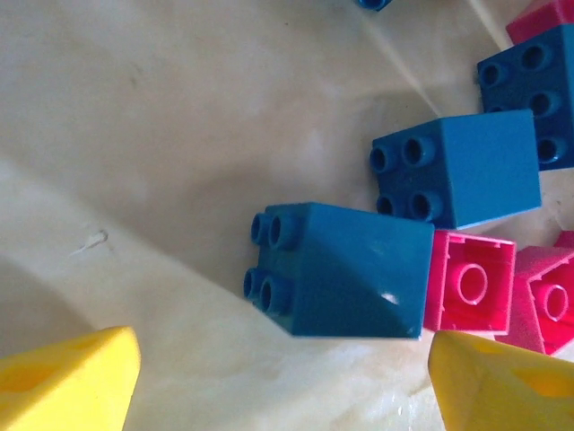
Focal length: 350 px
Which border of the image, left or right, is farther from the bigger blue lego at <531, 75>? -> left
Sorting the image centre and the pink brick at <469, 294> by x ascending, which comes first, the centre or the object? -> the centre
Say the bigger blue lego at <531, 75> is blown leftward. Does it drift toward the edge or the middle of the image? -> the middle
